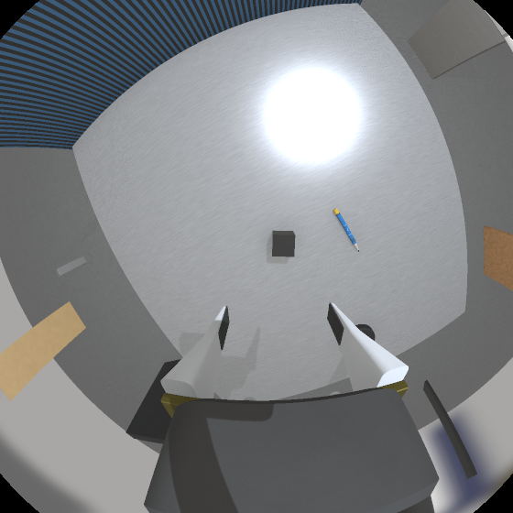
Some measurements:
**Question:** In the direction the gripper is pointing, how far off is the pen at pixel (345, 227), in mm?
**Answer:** about 239 millimeters

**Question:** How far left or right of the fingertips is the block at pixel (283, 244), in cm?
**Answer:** right: 2.3 centimeters

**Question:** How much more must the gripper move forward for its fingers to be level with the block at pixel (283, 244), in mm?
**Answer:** about 213 millimeters

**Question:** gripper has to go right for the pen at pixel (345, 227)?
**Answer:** yep

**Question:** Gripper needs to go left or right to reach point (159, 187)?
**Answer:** left

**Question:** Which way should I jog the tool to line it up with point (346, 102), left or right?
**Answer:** right

